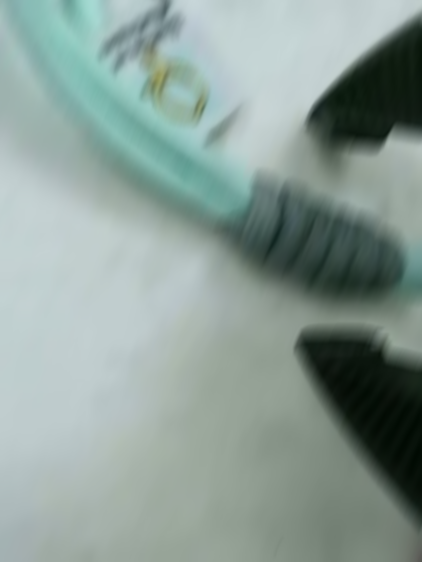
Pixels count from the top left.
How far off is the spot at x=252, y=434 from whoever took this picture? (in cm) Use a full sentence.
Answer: From the lens, the spot at x=252, y=434 is about 12.0 cm away.
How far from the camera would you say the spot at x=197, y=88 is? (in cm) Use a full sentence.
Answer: The distance from the camera to the spot at x=197, y=88 is 11.4 cm.
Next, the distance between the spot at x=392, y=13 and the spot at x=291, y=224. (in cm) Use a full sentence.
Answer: Going straight from the spot at x=392, y=13 to the spot at x=291, y=224 covers 5.6 cm.
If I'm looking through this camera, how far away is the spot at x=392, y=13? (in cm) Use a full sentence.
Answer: The spot at x=392, y=13 is at a depth of 12.4 cm.
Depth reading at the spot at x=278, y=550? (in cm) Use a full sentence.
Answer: The z-distance from the camera to the spot at x=278, y=550 is 12.1 cm.
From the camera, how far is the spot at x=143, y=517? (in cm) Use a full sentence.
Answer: From the lens, the spot at x=143, y=517 is about 11.5 cm away.
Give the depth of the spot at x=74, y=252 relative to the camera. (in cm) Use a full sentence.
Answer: The spot at x=74, y=252 is at a depth of 11.2 cm.
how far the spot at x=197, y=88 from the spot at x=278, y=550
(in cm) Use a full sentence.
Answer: The spot at x=197, y=88 and the spot at x=278, y=550 sit about 10.3 cm from each other.
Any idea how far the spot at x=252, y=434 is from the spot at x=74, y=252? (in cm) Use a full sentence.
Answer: The actual distance between the spot at x=252, y=434 and the spot at x=74, y=252 is close to 5.5 cm.
